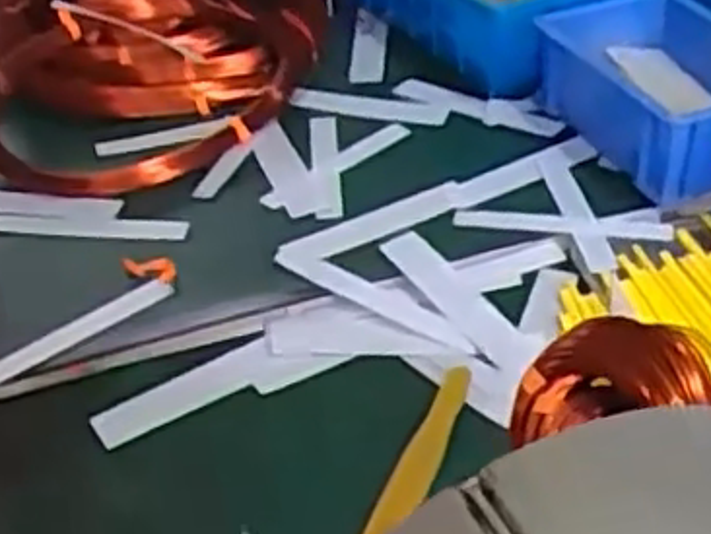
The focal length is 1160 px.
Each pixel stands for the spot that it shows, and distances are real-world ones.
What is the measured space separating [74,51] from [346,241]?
0.27 metres

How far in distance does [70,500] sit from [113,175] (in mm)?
229

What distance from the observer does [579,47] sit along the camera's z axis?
697 millimetres

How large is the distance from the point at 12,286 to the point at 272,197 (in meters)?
0.15

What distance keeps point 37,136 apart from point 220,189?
140 millimetres

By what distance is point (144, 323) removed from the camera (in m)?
0.56

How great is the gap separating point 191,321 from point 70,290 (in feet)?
0.24

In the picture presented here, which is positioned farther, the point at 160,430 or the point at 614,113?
the point at 614,113

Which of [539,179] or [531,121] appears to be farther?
[531,121]

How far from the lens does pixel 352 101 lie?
73.2cm

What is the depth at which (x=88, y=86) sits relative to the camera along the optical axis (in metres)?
0.74

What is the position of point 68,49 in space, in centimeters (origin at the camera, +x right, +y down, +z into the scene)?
(-18.7, -14.1, 75.7)

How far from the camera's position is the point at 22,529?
1.549 feet

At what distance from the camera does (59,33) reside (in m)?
0.76

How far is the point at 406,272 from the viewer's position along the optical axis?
583 millimetres

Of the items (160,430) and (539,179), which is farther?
(539,179)

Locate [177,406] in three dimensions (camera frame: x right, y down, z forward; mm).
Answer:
(-81, 64, 523)

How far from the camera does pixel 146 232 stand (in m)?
0.62

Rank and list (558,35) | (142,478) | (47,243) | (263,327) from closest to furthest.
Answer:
(142,478), (263,327), (47,243), (558,35)

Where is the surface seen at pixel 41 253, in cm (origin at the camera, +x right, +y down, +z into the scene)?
(-16.8, -0.7, 61.6)

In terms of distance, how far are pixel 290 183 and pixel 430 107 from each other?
11.9cm

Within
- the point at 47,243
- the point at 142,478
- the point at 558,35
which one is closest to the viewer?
the point at 142,478

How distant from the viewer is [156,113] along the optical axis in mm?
731
